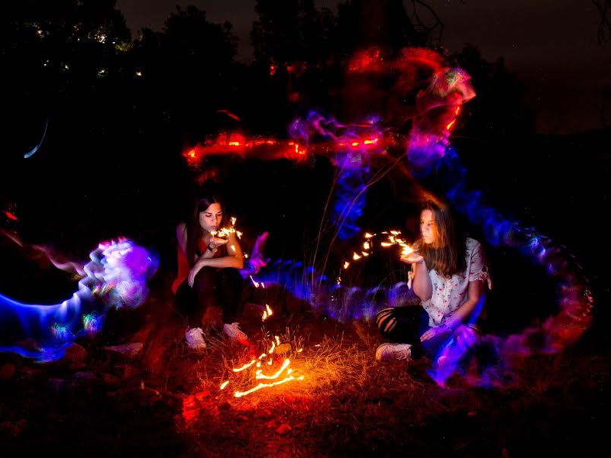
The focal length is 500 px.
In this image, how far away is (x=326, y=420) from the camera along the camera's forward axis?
13.3 feet

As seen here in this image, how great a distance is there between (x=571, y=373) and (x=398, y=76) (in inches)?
187

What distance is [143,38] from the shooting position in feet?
37.8

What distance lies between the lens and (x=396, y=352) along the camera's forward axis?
5.04 m

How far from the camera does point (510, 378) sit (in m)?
4.58

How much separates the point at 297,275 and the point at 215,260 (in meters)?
2.58

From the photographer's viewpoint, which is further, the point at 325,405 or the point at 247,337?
the point at 247,337

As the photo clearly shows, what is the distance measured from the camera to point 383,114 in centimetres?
738

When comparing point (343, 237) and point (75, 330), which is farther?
point (343, 237)

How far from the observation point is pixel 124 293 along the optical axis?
5.82m

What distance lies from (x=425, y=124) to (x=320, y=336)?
3488 mm

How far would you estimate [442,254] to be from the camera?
465cm

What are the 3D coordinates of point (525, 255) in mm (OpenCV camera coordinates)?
(2923, 350, 6567)

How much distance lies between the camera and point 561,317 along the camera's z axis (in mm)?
5602

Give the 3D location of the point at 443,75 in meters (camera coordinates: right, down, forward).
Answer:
(1.67, -1.86, 6.03)

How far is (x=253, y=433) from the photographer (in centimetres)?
389

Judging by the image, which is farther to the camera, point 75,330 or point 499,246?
point 499,246

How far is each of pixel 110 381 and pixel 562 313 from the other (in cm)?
484

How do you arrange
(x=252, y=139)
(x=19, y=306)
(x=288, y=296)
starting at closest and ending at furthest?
(x=19, y=306) < (x=288, y=296) < (x=252, y=139)

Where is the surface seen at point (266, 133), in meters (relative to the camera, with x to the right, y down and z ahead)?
(-0.66, -1.60, 8.45)

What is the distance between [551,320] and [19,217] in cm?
675

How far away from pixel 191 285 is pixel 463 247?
2894 millimetres

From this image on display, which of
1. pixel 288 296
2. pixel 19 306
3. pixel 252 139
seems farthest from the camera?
pixel 252 139
